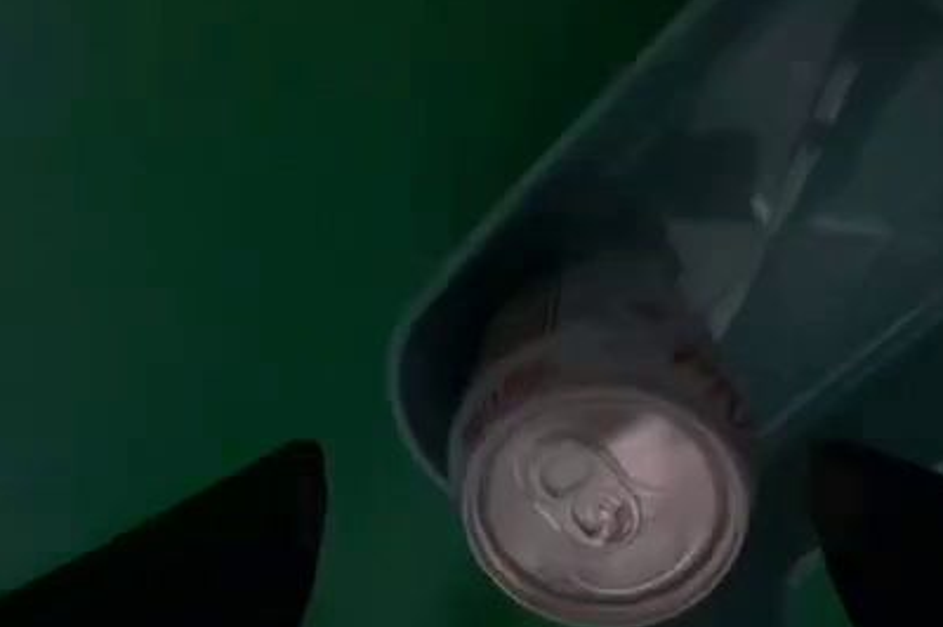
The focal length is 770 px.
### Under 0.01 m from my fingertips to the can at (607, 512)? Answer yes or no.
No

